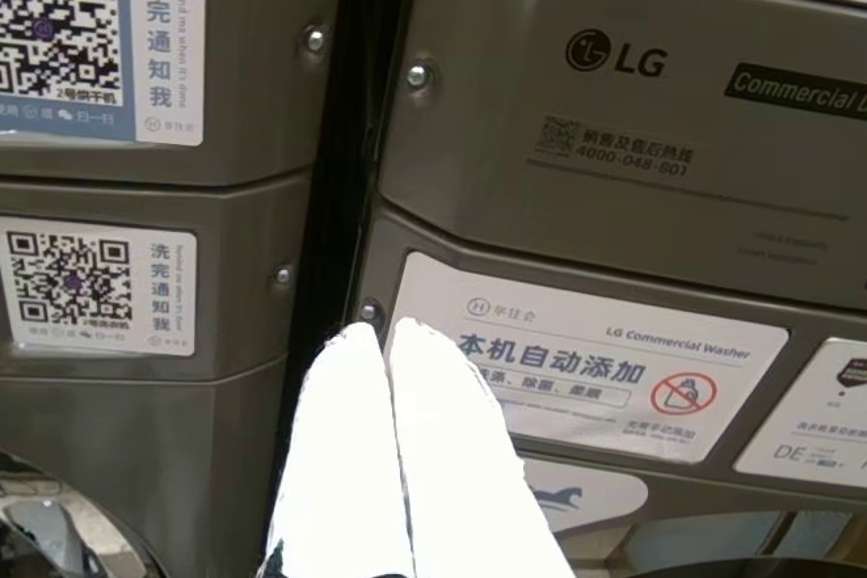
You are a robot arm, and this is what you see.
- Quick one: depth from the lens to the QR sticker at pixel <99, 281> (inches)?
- 17.7in
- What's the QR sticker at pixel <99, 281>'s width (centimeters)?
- 10.0cm
